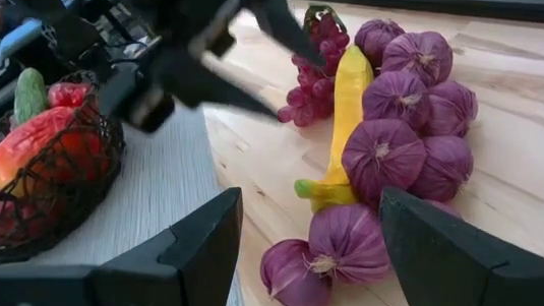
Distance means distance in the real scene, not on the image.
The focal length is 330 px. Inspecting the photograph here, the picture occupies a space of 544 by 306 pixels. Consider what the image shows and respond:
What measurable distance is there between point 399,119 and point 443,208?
6.2 cm

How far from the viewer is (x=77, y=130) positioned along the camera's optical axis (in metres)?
0.380

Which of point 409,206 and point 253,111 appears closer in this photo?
point 409,206

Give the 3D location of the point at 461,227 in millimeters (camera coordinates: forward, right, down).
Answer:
(74, 43, 17)

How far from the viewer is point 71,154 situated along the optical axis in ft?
1.238

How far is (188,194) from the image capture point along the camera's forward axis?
1.217 ft

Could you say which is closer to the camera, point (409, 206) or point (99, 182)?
point (409, 206)

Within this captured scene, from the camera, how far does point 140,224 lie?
375mm

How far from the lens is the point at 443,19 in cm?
36.6

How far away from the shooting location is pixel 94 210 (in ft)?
1.435

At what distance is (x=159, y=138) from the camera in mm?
488

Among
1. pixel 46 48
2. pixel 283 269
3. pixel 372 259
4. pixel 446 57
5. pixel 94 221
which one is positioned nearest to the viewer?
pixel 372 259

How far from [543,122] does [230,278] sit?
263 mm

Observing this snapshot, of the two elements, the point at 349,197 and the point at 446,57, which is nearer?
the point at 349,197

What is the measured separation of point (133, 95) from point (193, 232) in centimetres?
17.3

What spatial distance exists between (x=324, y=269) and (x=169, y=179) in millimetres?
280

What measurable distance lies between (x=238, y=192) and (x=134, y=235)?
1.012 feet

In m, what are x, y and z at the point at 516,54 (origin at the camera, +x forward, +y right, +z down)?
(0.288, 0.222, -0.090)

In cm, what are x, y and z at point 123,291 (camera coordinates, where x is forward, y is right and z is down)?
(4.3, -1.9, 1.8)

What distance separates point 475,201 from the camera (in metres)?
0.222

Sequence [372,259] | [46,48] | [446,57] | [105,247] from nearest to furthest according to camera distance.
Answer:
[372,259] < [446,57] < [105,247] < [46,48]

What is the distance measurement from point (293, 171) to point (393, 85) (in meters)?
0.134

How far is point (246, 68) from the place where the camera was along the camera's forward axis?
0.511 m
